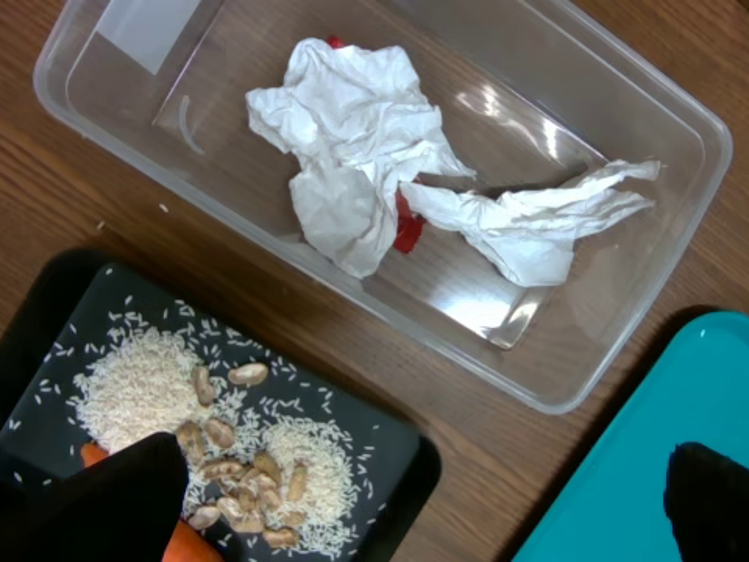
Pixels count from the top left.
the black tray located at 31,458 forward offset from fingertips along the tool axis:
0.175 m
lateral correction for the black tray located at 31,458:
left
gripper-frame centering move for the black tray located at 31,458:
left by 0.262 m, down by 0.177 m
